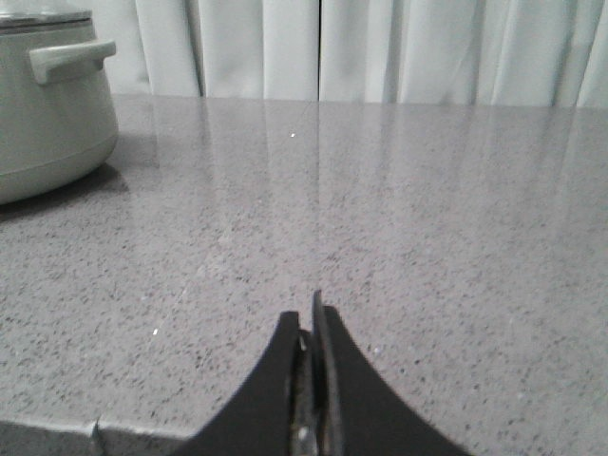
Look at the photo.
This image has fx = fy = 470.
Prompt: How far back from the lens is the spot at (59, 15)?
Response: The scene depth at the spot at (59, 15) is 14.4 inches.

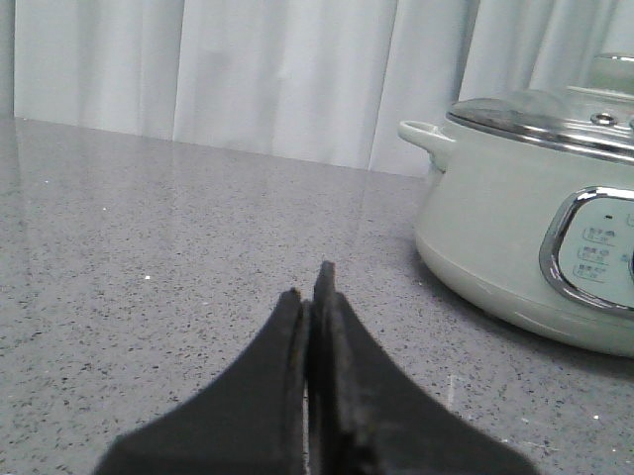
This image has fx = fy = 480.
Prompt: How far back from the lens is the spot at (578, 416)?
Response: The scene depth at the spot at (578, 416) is 10.5 inches.

